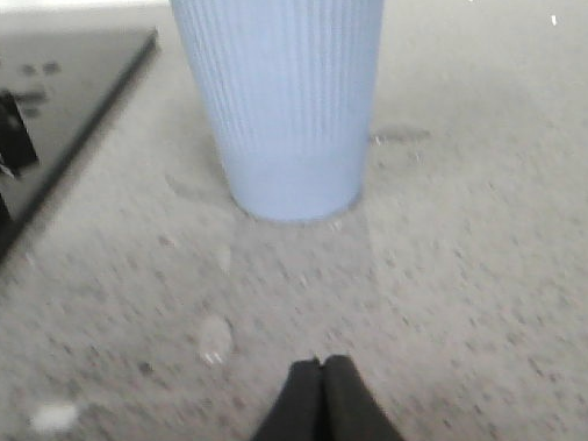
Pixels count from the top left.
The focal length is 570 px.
If the end effector travels 5 cm straight along where it's pointed, does it stop short of the pale blue ribbed cup? -> yes
what sideways move puts the gripper in line with the pale blue ribbed cup? Use a full sentence. -> The left-right offset of the pale blue ribbed cup with respect to the end effector is 1.5 cm to the left.
In the gripper's own coordinates, how far up or down is the pale blue ribbed cup from its approach axis? Use a full sentence. -> To bring the jaws onto the pale blue ribbed cup vertically in the wrist view, the gripper should travel 6.4 cm up.
